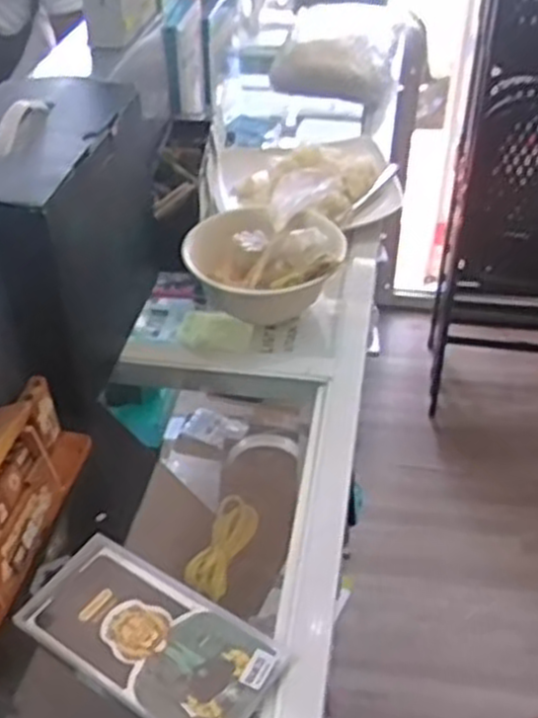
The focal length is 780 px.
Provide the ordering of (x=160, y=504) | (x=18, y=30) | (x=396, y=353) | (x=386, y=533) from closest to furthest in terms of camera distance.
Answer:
(x=160, y=504) → (x=18, y=30) → (x=386, y=533) → (x=396, y=353)

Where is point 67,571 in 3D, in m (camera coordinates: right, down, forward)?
(-0.148, 0.156, 0.556)

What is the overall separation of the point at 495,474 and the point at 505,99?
0.918 metres

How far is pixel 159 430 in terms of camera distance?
3.291 feet

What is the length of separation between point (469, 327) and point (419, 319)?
0.893 ft

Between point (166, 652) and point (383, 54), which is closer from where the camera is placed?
point (166, 652)

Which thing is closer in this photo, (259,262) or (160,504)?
(259,262)

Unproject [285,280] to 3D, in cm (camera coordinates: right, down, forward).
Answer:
(1.5, -7.1, 73.7)

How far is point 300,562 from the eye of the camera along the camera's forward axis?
0.556 m

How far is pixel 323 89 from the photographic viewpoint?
1.211 metres

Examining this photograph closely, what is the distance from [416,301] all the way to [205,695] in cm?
217.5

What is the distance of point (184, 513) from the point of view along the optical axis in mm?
843

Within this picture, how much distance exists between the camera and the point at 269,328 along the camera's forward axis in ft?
2.609

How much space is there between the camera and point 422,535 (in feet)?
5.913

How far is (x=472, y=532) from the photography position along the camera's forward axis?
5.960 ft

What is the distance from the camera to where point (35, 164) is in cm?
60.5

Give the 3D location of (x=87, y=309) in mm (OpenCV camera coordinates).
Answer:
(-152, -41, 655)

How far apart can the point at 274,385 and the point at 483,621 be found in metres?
1.166

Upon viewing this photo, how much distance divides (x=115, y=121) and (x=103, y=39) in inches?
6.49

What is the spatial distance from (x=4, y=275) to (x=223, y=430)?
470mm

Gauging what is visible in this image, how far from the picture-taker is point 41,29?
1.494 metres

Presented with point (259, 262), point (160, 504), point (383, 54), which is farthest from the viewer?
point (383, 54)
